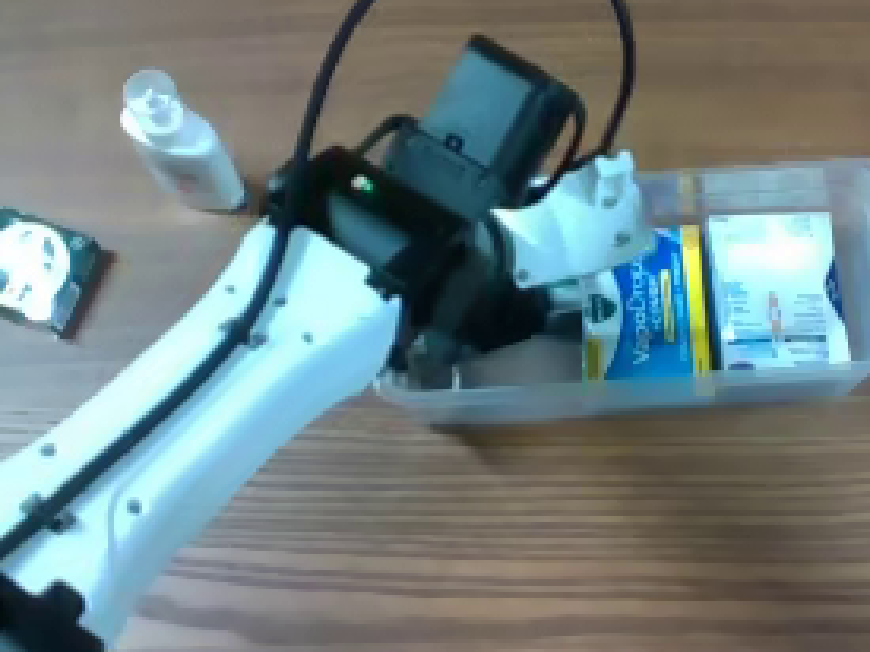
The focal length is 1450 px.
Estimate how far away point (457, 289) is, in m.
0.585
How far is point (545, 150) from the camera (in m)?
0.648
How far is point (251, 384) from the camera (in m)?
0.497
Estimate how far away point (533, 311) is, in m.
0.735
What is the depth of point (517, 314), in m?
0.737
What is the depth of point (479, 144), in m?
0.614
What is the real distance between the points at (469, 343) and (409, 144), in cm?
15.2
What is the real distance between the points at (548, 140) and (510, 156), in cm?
2.2
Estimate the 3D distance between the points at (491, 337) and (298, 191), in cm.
20.2
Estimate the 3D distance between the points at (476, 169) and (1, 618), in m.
0.269
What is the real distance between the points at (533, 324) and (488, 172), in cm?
14.0
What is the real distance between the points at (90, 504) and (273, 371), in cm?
8.1
